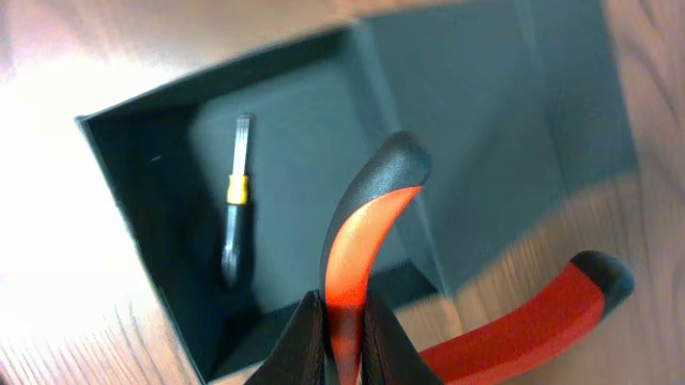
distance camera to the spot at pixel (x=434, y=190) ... 246 millimeters
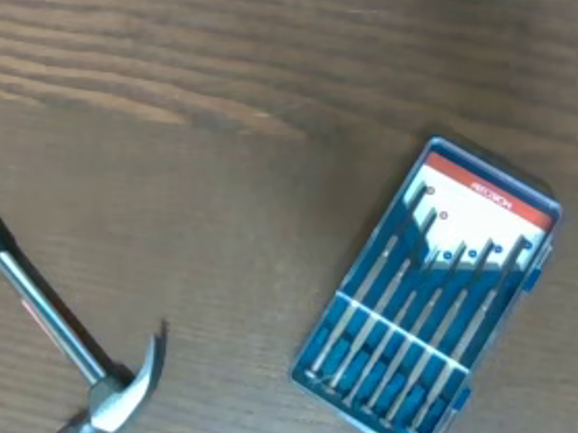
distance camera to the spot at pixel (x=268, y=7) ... 351 millimeters
